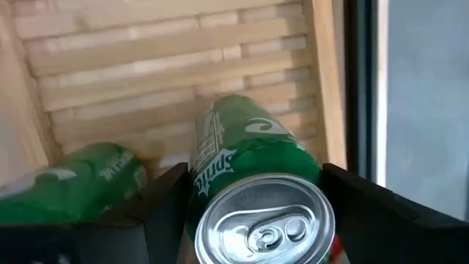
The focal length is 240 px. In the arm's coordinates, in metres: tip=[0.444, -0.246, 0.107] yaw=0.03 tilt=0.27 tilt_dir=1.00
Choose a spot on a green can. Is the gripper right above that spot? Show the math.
Green can: pixel (252, 176)
Going straight down, the gripper lands at: (261, 172)
Gap right in the image ~ -0.011 m
Gap up in the image ~ 0.008 m
Image right, in the arm's axes = (cos(yaw), sin(yaw)) = (cos(0.03), sin(0.03)) = (1.000, 0.030)
Image up, in the arm's axes = (-sin(yaw), cos(yaw)) = (-0.030, 1.000)
Move = gap right * image right + gap up * image up = -0.011 * (1.000, 0.030) + 0.008 * (-0.030, 1.000) = (-0.011, 0.008) m
Goal = tip + move = (0.444, -0.246) + (-0.011, 0.008) = (0.433, -0.238) m
Length of the move = sqrt((-0.011)**2 + 0.008**2) = 0.014 m
Lined up (within 0.02 m)? 0.014 < 0.02, so yes
